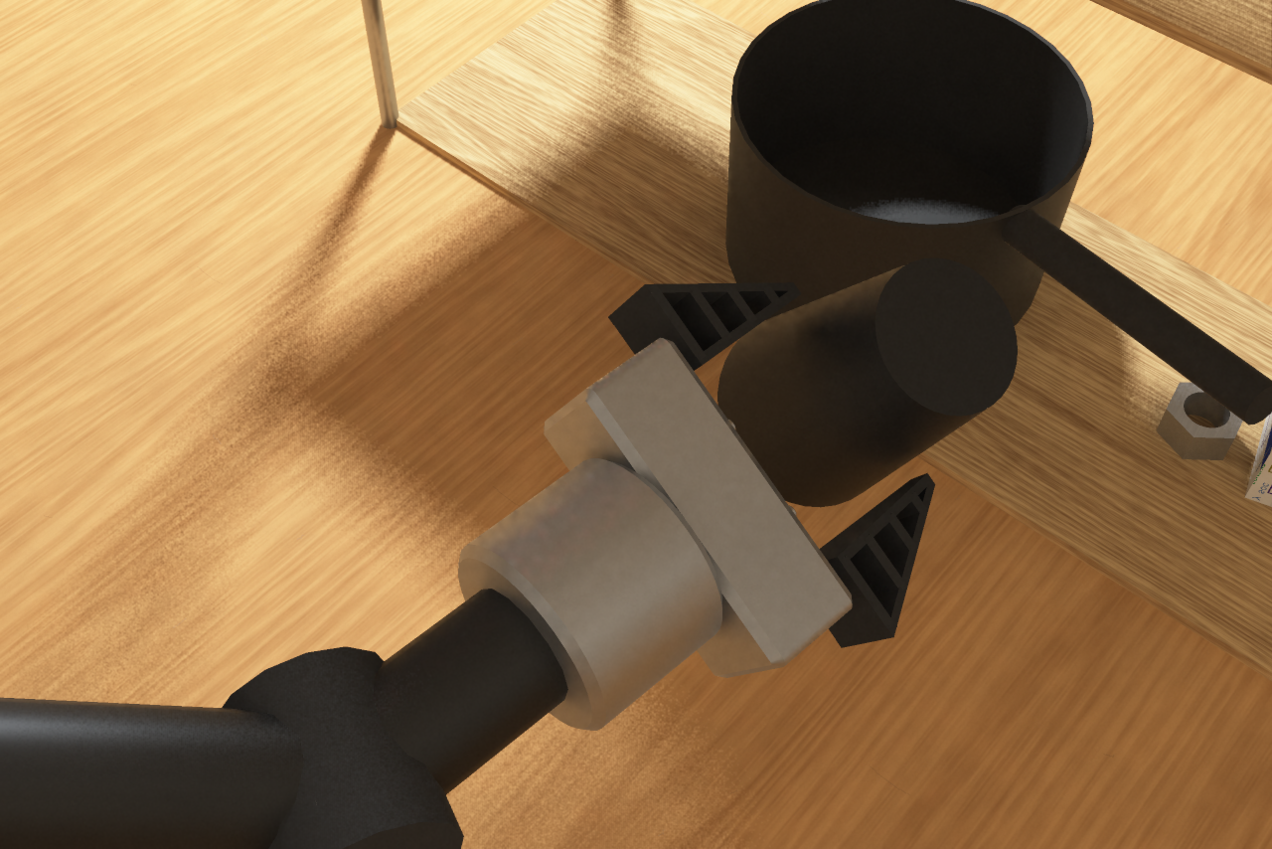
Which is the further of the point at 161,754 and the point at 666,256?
the point at 666,256

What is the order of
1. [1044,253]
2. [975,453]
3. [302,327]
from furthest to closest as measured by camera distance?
[302,327] → [975,453] → [1044,253]

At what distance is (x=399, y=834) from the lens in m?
0.40

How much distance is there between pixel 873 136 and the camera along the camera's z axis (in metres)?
0.97

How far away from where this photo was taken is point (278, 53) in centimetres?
103.7

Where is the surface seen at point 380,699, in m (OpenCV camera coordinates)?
(-0.073, 0.078, 0.422)

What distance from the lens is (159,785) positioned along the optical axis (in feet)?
1.25

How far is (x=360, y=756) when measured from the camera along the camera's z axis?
0.41 metres

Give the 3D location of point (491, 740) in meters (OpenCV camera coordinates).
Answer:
(-0.042, 0.092, 0.433)

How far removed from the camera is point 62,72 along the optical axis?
3.358ft

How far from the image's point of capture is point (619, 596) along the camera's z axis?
1.427 ft

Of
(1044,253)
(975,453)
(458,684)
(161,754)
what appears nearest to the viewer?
(161,754)

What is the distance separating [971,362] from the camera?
1.580ft

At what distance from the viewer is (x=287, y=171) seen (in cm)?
96.5

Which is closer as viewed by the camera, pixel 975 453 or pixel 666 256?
pixel 975 453

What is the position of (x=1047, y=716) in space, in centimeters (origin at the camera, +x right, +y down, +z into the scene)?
(20.3, 14.4, 73.3)

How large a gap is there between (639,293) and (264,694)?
6.82 inches

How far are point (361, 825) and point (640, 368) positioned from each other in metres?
0.16

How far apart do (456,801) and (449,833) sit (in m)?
0.30

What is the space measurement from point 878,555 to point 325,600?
14.59 inches

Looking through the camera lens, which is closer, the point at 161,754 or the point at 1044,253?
the point at 161,754

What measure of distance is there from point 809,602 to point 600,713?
7.6 cm

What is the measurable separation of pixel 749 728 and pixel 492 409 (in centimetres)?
24.0
